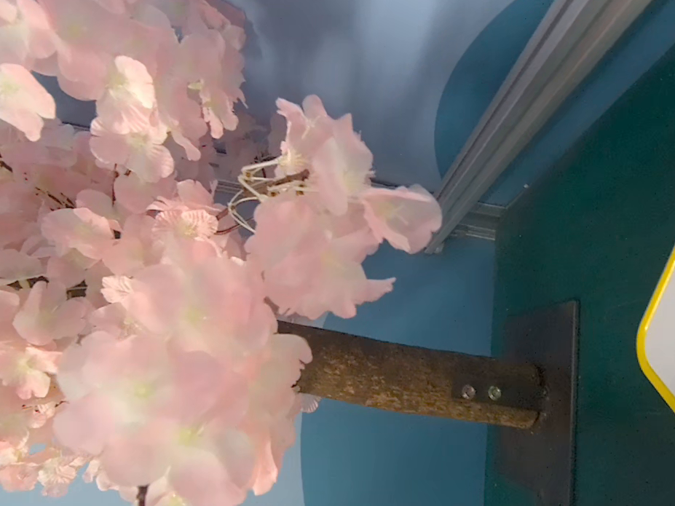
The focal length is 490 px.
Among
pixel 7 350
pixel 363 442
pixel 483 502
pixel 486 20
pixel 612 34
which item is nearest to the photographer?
pixel 612 34

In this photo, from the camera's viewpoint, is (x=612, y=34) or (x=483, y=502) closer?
(x=612, y=34)

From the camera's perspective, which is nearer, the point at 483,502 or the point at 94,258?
the point at 94,258

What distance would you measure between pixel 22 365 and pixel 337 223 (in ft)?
0.80

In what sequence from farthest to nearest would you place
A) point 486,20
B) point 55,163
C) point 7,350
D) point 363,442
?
point 363,442, point 55,163, point 486,20, point 7,350

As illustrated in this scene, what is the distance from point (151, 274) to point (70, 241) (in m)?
0.19

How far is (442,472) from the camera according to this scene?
20.87 inches

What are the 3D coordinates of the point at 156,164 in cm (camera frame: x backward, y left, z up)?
(-29.5, 10.1, 4.7)

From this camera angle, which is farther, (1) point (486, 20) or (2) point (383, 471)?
(2) point (383, 471)

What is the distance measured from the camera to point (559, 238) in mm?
396

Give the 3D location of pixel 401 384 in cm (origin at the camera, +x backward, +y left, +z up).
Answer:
(-36.1, -5.0, -9.1)

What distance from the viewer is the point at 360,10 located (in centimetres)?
37.4

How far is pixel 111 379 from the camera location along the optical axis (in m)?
0.15

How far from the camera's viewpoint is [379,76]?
1.427 ft

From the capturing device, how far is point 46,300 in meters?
0.32

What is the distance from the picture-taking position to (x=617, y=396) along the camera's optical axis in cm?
28.8

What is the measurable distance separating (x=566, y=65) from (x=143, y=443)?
30.5 centimetres

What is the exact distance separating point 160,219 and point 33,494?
1.251 ft

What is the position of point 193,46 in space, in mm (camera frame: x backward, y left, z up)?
(-284, 77, 106)

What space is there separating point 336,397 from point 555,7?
0.933ft

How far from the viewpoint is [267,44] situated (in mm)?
424

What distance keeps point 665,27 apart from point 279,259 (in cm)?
28.4

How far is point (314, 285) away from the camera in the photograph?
18.6 cm
